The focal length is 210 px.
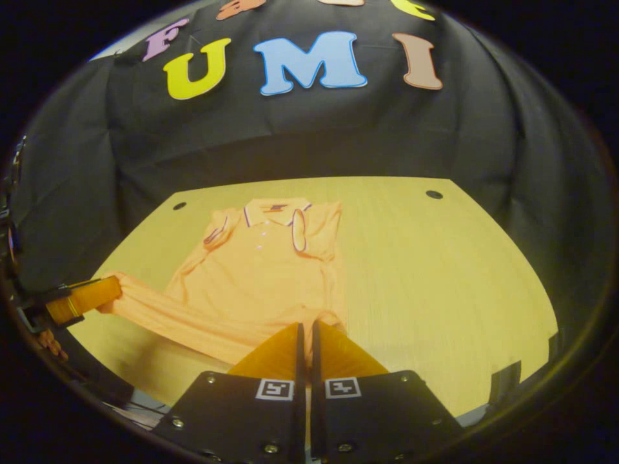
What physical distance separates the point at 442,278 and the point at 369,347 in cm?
18.0

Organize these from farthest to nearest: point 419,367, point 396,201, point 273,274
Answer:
point 396,201 > point 273,274 > point 419,367

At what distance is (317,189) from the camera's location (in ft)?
1.976

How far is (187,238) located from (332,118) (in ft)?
1.939

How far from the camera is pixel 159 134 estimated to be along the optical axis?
0.609 m

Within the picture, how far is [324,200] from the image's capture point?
1.774 ft

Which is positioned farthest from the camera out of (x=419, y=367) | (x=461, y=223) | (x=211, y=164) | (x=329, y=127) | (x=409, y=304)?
(x=211, y=164)

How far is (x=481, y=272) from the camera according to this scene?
275mm

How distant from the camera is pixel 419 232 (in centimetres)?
39.2

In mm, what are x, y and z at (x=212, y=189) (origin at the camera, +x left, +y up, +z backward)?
(367, 184, -709)

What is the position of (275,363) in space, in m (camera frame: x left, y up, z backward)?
(0.017, -0.076, -0.084)

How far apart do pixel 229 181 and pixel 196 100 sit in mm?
421

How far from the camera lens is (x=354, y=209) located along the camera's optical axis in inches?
19.16

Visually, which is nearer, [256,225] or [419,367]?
[419,367]

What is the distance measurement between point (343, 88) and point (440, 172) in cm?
47.4

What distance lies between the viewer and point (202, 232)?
46.4 cm

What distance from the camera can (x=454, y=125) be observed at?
0.501m

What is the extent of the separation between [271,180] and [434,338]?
69.0 centimetres

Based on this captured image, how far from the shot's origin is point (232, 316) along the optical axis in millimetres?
268

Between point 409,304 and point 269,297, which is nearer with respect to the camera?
point 409,304

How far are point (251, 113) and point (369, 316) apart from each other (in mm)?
738

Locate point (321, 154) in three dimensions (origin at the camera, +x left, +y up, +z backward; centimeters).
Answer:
(-4.1, 29.8, -65.3)
